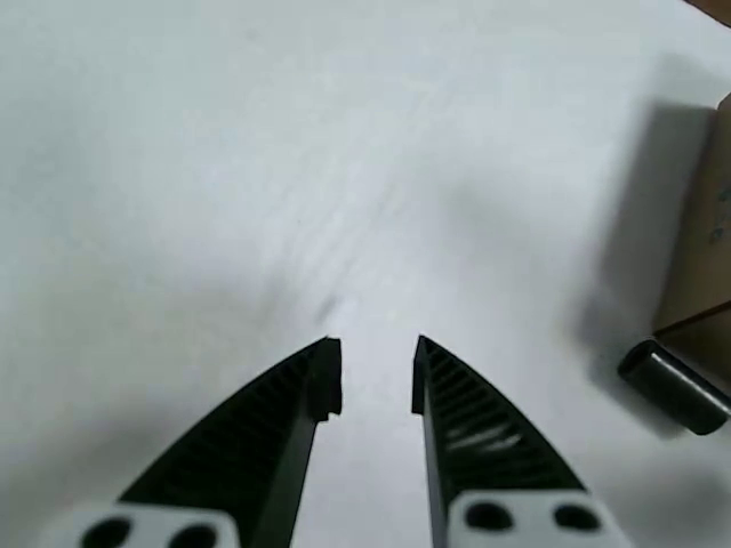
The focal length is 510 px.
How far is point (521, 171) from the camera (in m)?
0.228
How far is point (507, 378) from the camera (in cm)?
18.5
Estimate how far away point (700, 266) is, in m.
0.202
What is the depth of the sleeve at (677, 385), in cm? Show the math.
Physical span: about 1.8 cm
Endpoints: (660, 409), (691, 369)
Apparent span = sqrt((691 - 660)^2 + (409 - 369)^2) = 51 px
Distance = focal length * physical span / apparent span = 510 * 1.8 / 51 = 18.0 cm
